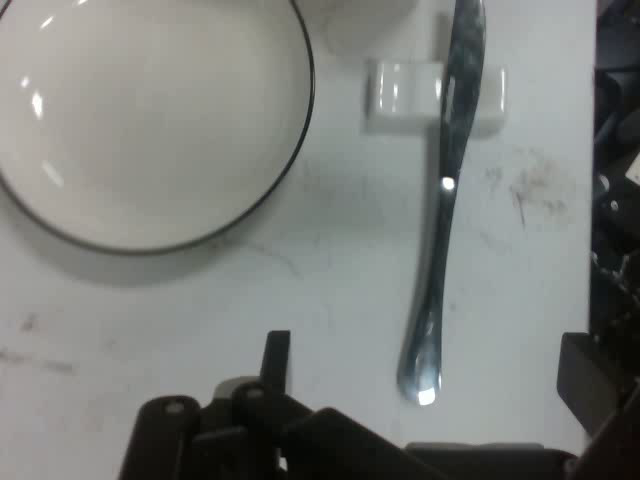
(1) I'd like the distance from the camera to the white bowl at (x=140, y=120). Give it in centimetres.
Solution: About 33.7 centimeters from the camera.
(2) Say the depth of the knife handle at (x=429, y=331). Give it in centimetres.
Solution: 32.4 centimeters.
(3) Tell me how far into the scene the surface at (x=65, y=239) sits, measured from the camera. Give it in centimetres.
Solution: Depth: 31.4 centimeters.
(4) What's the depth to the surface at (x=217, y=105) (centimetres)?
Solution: Around 33.8 centimeters.
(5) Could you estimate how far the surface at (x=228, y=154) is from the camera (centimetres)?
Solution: 33.4 centimeters, roughly.
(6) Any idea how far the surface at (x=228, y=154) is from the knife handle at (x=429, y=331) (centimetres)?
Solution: Looks like 14.6 centimeters.
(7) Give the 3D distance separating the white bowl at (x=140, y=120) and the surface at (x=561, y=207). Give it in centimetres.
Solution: 23.6 centimeters or so.
